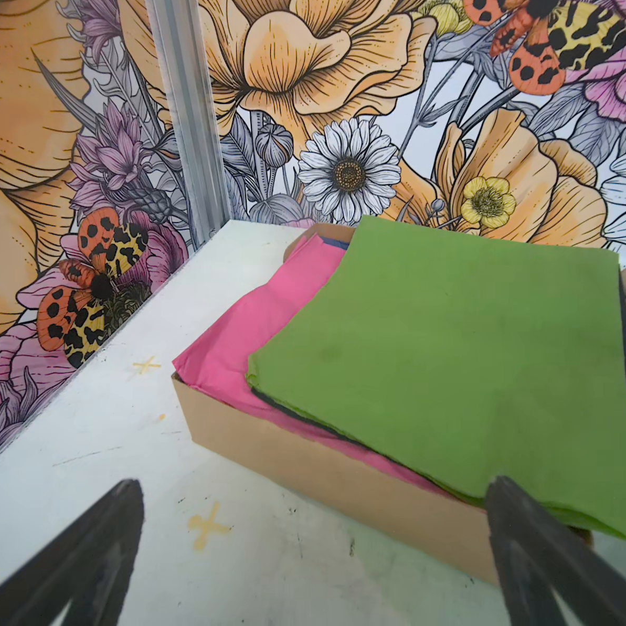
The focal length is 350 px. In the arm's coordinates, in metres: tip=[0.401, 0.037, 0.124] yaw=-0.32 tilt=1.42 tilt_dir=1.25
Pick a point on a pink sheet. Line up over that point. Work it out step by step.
Pink sheet: at (255, 333)
Where the gripper would land: below the picture
Gap right in the picture ≈ -0.040 m
Gap up in the picture ≈ 0.139 m
Picture right, in the arm's axes = (cos(yaw), sin(yaw)) = (cos(-0.32), sin(-0.32)) = (0.949, -0.315)
Picture up, in the arm's axes = (-sin(yaw), cos(yaw)) = (0.315, 0.949)
Move = gap right × picture right + gap up × picture up = -0.040 × (0.949, -0.315) + 0.139 × (0.315, 0.949) = (0.006, 0.145) m
New position = tip + move = (0.401, 0.037) + (0.006, 0.145) = (0.407, 0.182) m
Distance to move = √(0.006² + 0.145²) = 0.145 m
Lined up already (within 0.02 m)? 0.145 ≥ 0.02, so no
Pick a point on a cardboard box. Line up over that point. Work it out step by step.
Cardboard box: at (315, 470)
Where the gripper would land: below the picture
Gap right in the picture ≈ 0.000 m
Gap up in the picture ≈ 0.054 m
Picture right, in the arm's axes = (cos(yaw), sin(yaw)) = (cos(-0.32), sin(-0.32)) = (0.949, -0.315)
Picture up, in the arm's axes = (-sin(yaw), cos(yaw)) = (0.315, 0.949)
Move = gap right × picture right + gap up × picture up = 0.000 × (0.949, -0.315) + 0.054 × (0.315, 0.949) = (0.017, 0.051) m
New position = tip + move = (0.401, 0.037) + (0.017, 0.051) = (0.418, 0.088) m
Distance to move = √(0.017² + 0.051²) = 0.054 m
Lined up already (within 0.02 m)? 0.054 ≥ 0.02, so no
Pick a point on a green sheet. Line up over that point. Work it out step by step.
Green sheet: at (452, 368)
Where the gripper would land: below the picture
Gap right in the picture ≈ 0.081 m
Gap up in the picture ≈ 0.099 m
Picture right, in the arm's axes = (cos(yaw), sin(yaw)) = (cos(-0.32), sin(-0.32)) = (0.949, -0.315)
Picture up, in the arm's axes = (-sin(yaw), cos(yaw)) = (0.315, 0.949)
Move = gap right × picture right + gap up × picture up = 0.081 × (0.949, -0.315) + 0.099 × (0.315, 0.949) = (0.108, 0.068) m
New position = tip + move = (0.401, 0.037) + (0.108, 0.068) = (0.509, 0.105) m
Distance to move = √(0.108² + 0.068²) = 0.128 m
Lined up already (within 0.02 m)? 0.128 ≥ 0.02, so no
